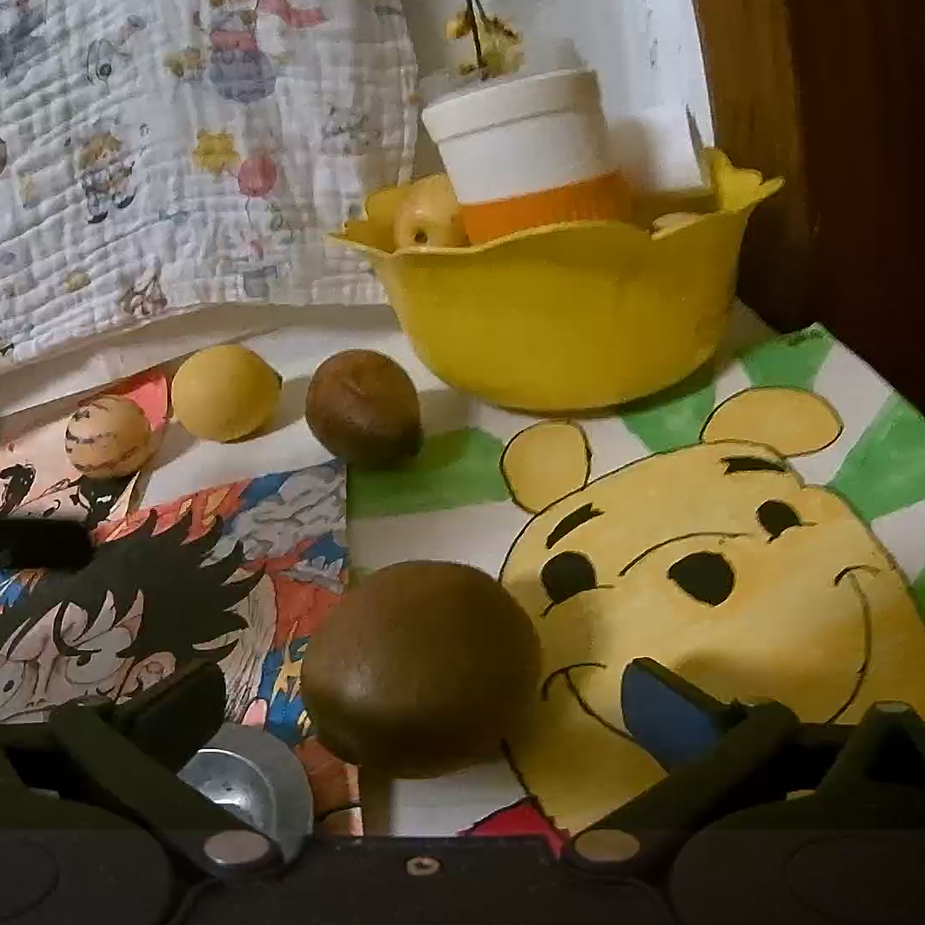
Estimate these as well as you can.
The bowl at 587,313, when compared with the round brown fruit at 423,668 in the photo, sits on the right.
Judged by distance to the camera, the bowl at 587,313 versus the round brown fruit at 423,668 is farther.
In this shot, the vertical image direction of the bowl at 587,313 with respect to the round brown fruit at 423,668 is up.
